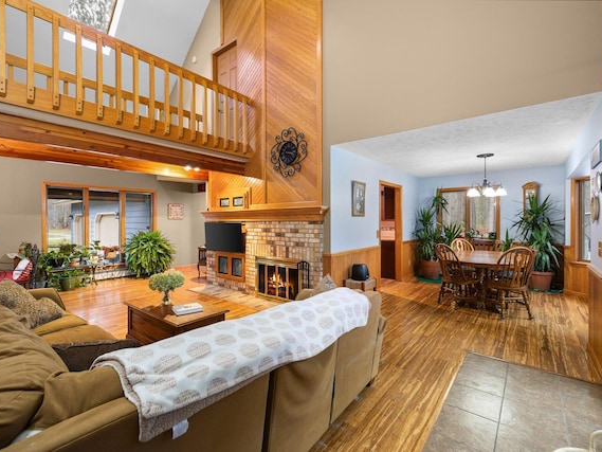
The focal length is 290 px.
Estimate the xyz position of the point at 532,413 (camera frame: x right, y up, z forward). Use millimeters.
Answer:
(1571, -1269, 1936)

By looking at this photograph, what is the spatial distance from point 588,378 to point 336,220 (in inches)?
118

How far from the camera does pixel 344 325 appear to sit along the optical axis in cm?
165

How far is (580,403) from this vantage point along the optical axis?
201 centimetres

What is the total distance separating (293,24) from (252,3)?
1.22m

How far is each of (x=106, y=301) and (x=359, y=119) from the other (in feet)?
16.4

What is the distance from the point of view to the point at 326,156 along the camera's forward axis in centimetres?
421

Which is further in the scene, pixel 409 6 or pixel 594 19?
pixel 409 6

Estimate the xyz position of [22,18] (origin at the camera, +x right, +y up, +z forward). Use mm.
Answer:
(-4471, 3334, 4738)

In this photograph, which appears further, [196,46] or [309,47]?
[196,46]

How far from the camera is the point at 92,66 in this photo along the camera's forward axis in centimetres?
591

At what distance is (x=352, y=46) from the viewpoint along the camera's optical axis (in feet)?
12.7

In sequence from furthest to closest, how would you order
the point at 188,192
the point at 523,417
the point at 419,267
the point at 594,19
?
the point at 188,192, the point at 419,267, the point at 594,19, the point at 523,417

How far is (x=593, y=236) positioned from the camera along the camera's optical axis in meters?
2.75

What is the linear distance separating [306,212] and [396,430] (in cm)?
302

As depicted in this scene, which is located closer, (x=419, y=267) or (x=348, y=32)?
(x=348, y=32)

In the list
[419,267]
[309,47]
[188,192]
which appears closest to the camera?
[309,47]

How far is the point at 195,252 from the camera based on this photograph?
8586mm

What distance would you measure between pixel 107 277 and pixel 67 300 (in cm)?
191

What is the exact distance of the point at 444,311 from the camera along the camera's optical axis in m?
3.99

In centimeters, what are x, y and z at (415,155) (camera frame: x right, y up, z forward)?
(181, 112, 455)

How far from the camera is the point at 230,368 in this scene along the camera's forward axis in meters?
1.09

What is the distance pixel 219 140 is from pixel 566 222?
599cm
